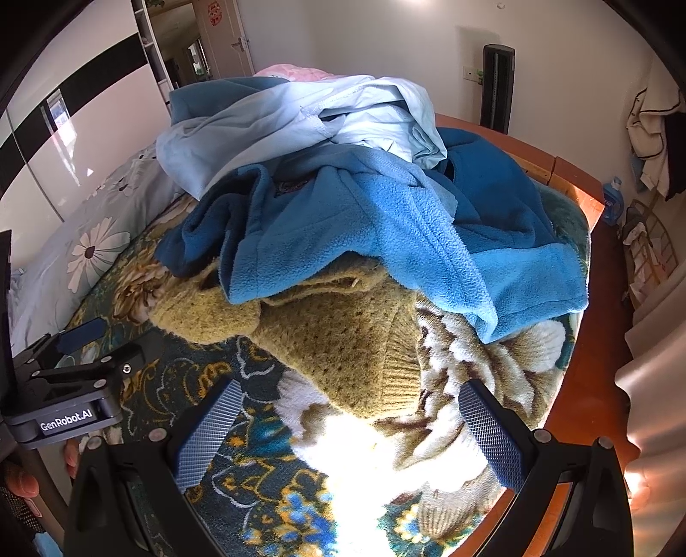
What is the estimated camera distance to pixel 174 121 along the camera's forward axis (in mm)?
197

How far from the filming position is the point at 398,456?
6.42 inches

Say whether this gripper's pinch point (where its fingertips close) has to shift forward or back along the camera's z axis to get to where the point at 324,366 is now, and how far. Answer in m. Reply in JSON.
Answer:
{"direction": "forward", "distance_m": 0.025}

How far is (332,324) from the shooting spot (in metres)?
0.16

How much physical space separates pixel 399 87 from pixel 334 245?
0.17 m

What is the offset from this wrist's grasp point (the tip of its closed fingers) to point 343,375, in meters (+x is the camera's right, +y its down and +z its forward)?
(-0.003, 0.010, 0.022)

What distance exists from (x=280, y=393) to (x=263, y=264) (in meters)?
0.11

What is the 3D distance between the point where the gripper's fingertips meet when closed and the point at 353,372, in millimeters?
24

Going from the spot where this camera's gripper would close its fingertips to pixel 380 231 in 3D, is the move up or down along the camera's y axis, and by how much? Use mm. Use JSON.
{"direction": "up", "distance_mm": 76}

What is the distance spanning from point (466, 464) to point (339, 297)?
0.508ft

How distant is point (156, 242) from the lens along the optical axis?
1.203 feet

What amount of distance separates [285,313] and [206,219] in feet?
0.34

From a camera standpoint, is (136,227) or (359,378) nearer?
(359,378)

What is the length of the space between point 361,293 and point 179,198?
488mm

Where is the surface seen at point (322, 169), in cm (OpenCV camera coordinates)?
(-1.9, -10.5, 20.0)

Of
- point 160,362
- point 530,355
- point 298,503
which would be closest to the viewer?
point 298,503

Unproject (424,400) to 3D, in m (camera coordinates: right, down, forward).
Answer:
(0.060, 0.078, 0.183)

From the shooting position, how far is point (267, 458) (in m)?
0.17

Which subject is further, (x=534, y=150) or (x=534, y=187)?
(x=534, y=150)

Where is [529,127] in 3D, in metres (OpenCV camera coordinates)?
(0.961, -0.887, 0.912)

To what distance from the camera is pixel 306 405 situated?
0.630ft

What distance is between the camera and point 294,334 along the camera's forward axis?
6.71 inches

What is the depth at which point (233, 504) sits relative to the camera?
0.485 ft

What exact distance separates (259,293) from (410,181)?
0.421 ft

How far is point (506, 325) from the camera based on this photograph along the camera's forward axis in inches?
7.78

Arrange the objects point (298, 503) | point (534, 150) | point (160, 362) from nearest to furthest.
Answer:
point (298, 503) < point (160, 362) < point (534, 150)

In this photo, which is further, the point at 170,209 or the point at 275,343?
the point at 170,209
